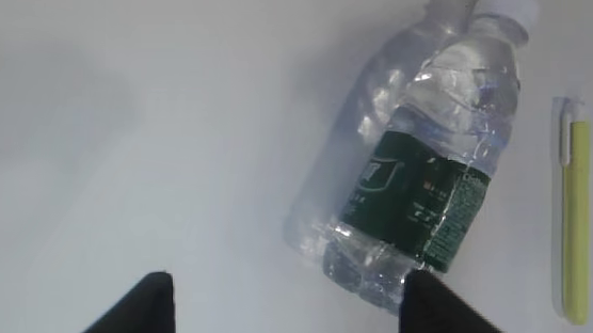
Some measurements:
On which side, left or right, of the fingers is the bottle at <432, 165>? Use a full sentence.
Horizontally, the bottle at <432, 165> is offset from the gripper to the right.
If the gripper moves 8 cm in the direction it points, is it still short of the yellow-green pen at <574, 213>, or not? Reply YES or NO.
YES.
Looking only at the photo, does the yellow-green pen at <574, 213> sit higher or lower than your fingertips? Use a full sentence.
The yellow-green pen at <574, 213> is higher in the photo.
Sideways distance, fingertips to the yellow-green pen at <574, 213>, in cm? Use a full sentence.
The lateral move that lines the hand up with the yellow-green pen at <574, 213> is 16.9 cm to the right.
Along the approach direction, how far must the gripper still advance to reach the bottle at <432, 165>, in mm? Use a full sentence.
In the pointing direction, the distance still to close between the jaws and the bottle at <432, 165> is 135 mm.
